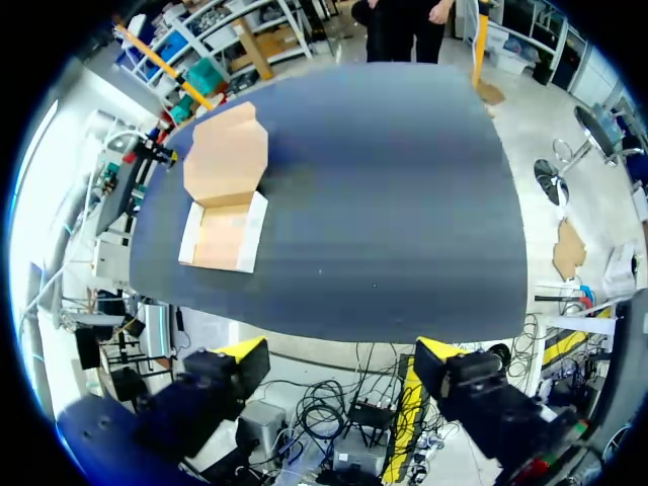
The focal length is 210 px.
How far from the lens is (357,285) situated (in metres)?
0.315

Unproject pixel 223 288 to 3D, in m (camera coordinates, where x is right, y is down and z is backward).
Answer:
(-0.231, 0.056, -0.377)

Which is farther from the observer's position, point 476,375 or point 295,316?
point 295,316

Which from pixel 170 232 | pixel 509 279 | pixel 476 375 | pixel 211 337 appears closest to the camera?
pixel 476 375

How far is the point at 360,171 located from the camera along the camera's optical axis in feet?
1.140

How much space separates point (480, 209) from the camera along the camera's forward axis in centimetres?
28.6

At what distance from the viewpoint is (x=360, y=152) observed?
0.355m

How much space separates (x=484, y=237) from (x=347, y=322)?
0.255 metres

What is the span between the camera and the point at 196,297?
395mm

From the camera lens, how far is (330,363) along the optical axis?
3.287 feet

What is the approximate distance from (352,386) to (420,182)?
938mm

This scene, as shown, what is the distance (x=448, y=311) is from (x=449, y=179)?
0.215m

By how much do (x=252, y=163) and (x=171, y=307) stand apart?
6.014 ft

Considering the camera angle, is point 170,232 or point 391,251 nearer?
point 391,251

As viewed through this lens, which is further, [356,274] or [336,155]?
[336,155]

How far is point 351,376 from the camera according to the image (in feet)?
2.995

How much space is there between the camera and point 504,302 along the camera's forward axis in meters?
0.253

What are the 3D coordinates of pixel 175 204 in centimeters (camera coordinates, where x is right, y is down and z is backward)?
(-49.1, -16.8, -48.4)

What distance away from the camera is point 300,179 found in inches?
14.76

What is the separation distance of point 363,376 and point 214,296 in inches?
31.62

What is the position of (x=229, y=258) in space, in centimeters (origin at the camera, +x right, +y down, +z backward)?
(-21.6, -0.2, -38.1)

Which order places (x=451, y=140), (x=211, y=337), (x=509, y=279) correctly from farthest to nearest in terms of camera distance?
(x=211, y=337), (x=451, y=140), (x=509, y=279)

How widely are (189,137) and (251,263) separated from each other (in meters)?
0.662
